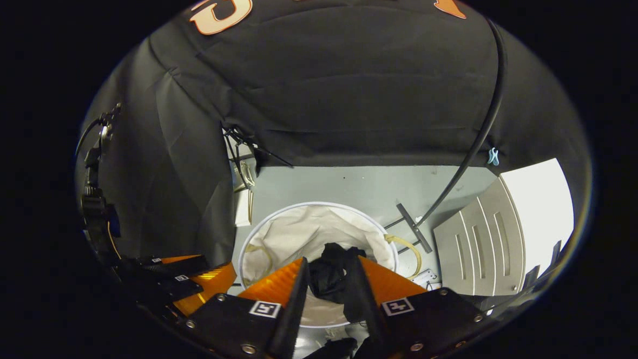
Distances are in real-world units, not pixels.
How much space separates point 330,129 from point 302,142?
19.6 centimetres

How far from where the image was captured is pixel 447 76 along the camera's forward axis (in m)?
0.435

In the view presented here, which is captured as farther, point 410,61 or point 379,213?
point 379,213

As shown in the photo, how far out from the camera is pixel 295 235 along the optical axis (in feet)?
1.539

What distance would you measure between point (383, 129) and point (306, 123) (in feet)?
1.282

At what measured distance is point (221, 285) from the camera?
0.127 metres

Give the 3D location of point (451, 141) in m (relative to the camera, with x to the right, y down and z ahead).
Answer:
(0.727, -0.245, 0.727)

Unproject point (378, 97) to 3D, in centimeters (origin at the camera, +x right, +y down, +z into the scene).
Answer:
(25.0, -40.3, 63.5)

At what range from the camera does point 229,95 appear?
2.349ft

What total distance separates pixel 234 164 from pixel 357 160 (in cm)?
82.3

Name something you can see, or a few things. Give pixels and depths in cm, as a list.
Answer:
- clothes (332, 271): 52.0 cm
- grey floor (359, 187): 95.6 cm
- laundry hamper (283, 228): 44.9 cm

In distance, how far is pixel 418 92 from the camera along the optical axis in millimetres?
559

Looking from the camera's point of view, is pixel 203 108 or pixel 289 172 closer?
pixel 203 108

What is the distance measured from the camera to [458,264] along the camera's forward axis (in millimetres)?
422

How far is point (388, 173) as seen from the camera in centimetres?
95.5

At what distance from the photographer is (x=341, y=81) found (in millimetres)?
599

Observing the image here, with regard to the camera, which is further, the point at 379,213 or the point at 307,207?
the point at 379,213

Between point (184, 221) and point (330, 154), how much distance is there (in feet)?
3.078
